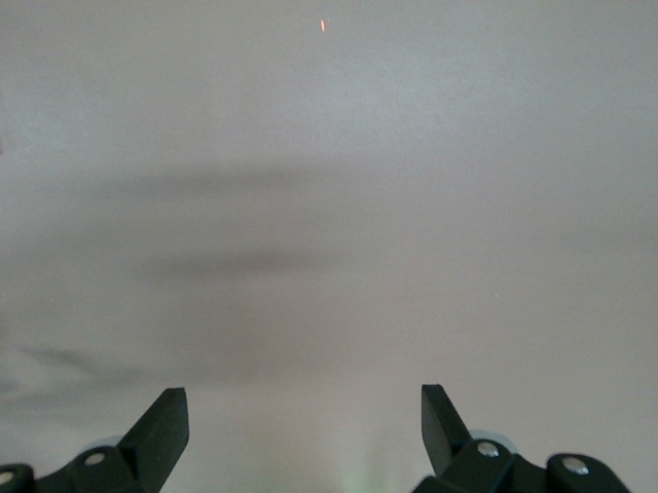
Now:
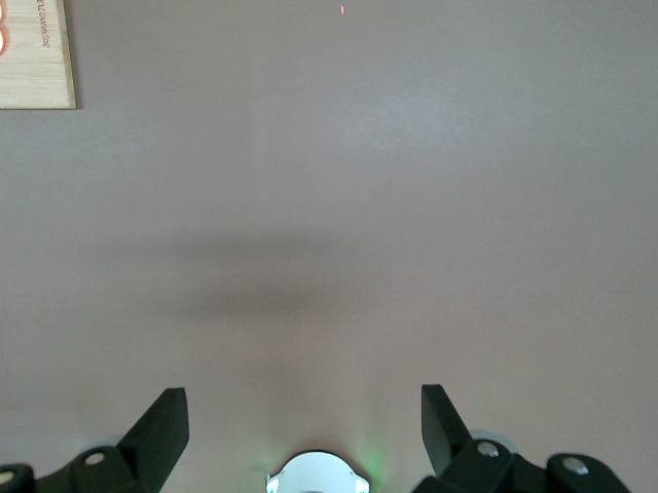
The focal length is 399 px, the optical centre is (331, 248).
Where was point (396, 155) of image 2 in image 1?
[390, 204]
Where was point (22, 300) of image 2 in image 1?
out of view
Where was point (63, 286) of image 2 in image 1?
[0, 361]
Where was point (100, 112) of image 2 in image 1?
[22, 159]
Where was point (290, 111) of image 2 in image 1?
[260, 154]
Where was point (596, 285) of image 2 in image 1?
[616, 339]
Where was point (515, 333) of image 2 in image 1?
[525, 392]
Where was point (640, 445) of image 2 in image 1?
out of view
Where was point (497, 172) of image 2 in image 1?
[508, 219]
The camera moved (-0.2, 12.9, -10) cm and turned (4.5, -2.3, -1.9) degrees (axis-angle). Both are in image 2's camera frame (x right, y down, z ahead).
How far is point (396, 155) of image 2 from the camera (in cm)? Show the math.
Match in image 1: (390, 204)
Lens distortion: small
With the camera's turn undone = (390, 204) rotated by (-4.5, 2.3, 1.9) degrees = (407, 238)
Shift in y = 238 - 155 = 83 px
Pixels from centre = 238 - 248 = -10 px
Depth = (focal length × move down - pixels from centre × move ahead) / shift = (399 × 12.9 - (-10) × (-10)) / 83 = (5147.1 - 100) / 83 = 5047.1 / 83 = 60.8 cm
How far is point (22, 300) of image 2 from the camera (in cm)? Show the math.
Match in image 1: out of view, so can't triangulate
Estimated depth ≈ 68.7 cm
